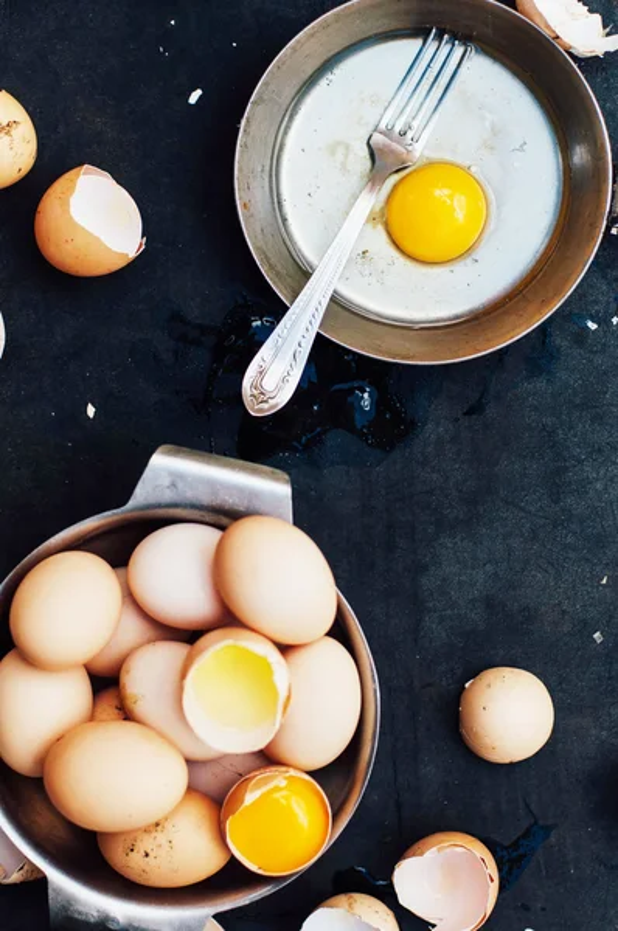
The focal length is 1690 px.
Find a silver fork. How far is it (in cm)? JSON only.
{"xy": [388, 160], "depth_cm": 72.3}
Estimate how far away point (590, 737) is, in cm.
73.5
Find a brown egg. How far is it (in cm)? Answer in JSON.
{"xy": [114, 776], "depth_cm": 61.5}
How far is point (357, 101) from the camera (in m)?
0.733
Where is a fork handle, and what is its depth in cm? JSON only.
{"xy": [305, 315], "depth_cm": 69.8}
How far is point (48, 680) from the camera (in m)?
0.637
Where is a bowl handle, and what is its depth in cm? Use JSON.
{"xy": [211, 484], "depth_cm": 65.4}
